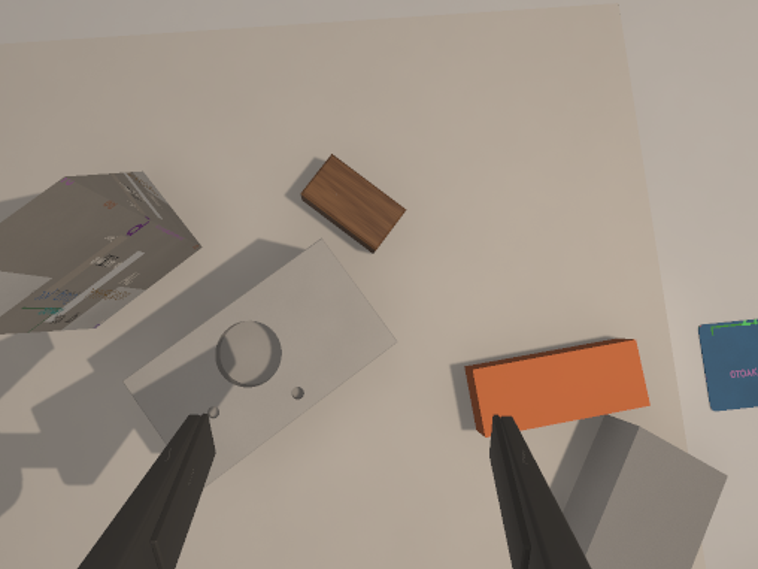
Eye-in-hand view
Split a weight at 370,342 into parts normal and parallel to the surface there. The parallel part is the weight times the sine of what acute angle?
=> 0°
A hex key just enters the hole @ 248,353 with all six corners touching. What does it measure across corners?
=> 3.1cm
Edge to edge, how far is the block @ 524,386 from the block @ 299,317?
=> 5.3cm
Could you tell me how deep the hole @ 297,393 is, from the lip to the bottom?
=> 0.5cm
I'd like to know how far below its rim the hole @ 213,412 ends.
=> 0.3cm
